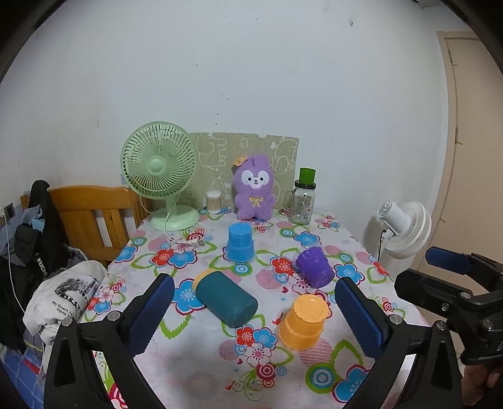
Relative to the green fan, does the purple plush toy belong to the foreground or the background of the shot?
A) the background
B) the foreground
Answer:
A) the background
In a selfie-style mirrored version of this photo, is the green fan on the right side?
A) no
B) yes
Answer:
B) yes
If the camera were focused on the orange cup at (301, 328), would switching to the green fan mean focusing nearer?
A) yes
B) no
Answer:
B) no
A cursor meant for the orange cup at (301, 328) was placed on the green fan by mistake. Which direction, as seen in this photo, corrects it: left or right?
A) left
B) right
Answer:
B) right
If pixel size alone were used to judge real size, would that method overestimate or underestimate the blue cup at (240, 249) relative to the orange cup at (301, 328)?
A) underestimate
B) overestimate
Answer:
A) underestimate
